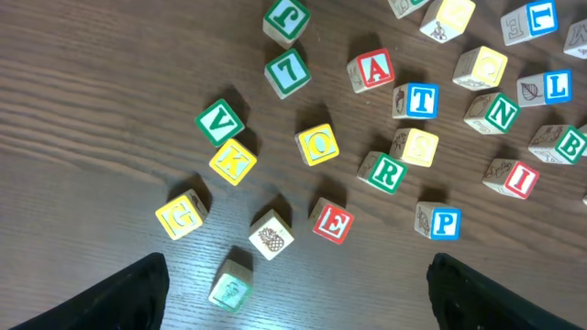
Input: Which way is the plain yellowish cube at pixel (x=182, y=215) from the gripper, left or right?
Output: left
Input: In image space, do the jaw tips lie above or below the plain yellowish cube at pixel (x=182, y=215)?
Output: below
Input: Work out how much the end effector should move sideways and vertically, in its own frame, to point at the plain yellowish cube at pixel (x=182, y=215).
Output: left 0.095 meters, then down 0.077 meters
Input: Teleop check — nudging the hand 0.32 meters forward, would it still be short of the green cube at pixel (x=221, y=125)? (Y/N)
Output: N
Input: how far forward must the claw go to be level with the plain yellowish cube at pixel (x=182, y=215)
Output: 0.135 meters
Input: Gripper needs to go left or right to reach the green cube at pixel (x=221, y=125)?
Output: left
